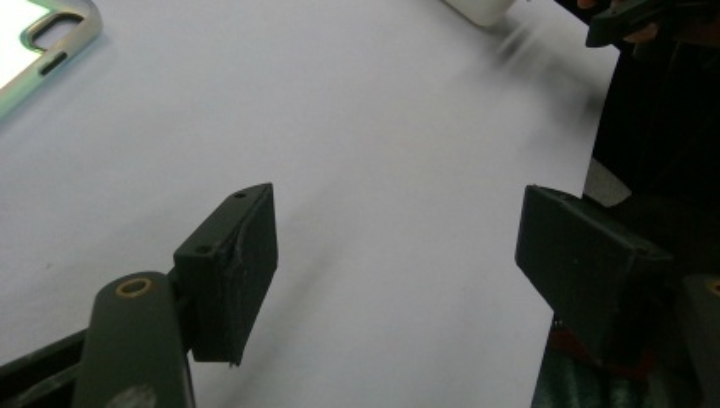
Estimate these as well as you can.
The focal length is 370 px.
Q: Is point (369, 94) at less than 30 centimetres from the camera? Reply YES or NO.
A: YES
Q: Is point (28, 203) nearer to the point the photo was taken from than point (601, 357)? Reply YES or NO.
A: NO
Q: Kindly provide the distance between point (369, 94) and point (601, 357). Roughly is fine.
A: distance from point (369, 94) to point (601, 357) is roughly 20 centimetres
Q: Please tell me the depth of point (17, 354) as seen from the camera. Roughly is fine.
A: The depth at point (17, 354) is 11 centimetres.
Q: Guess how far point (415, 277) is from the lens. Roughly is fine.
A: As far as I can tell, point (415, 277) is 18 centimetres from the camera.
